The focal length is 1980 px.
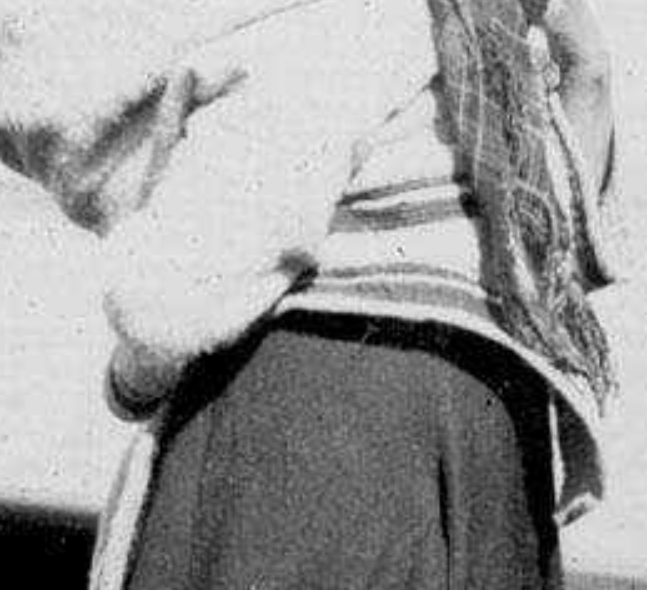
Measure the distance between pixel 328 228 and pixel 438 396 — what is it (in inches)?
7.1

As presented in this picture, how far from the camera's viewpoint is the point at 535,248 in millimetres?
1841

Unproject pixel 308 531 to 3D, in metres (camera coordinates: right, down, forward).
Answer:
(-0.01, 0.21, 1.75)

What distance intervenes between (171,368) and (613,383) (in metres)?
0.43

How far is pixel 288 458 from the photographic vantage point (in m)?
1.78

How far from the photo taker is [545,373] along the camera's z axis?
5.95 feet

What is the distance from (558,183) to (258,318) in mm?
342

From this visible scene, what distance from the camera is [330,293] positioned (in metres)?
1.80

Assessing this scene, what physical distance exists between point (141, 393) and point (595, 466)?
1.44ft

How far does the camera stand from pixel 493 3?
186 cm

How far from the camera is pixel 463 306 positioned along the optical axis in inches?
70.7

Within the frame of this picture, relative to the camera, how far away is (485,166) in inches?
71.3

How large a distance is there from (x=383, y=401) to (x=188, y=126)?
307 mm

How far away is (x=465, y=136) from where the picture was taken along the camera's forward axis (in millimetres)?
1810

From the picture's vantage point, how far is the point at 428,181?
1.82 metres

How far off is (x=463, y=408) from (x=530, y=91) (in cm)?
32

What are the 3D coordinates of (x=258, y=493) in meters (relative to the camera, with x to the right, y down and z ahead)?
(-0.06, 0.18, 1.78)

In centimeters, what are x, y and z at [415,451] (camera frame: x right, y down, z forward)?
(8, 14, 177)
